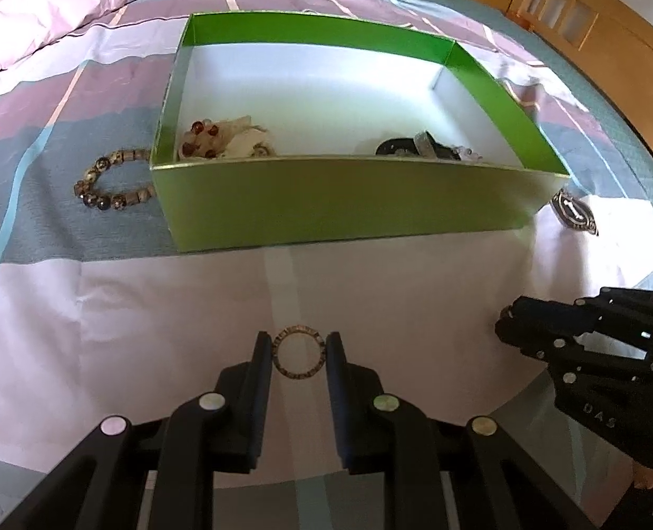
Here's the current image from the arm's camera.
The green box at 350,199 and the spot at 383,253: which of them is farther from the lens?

the spot at 383,253

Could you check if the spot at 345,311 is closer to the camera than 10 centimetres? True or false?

false

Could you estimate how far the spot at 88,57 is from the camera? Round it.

approximately 27 centimetres

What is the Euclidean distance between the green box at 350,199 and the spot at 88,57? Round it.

approximately 40 centimetres

